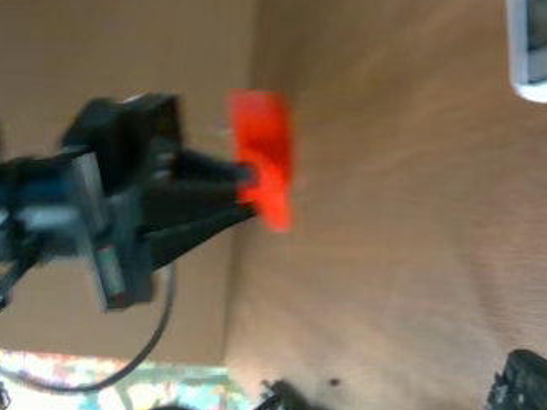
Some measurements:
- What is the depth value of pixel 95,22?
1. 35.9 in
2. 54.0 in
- 1
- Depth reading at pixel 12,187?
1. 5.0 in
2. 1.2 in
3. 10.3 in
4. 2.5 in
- 3
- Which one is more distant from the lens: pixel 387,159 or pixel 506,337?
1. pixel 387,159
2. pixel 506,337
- 1
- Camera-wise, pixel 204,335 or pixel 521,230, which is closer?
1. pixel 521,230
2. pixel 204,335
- 1
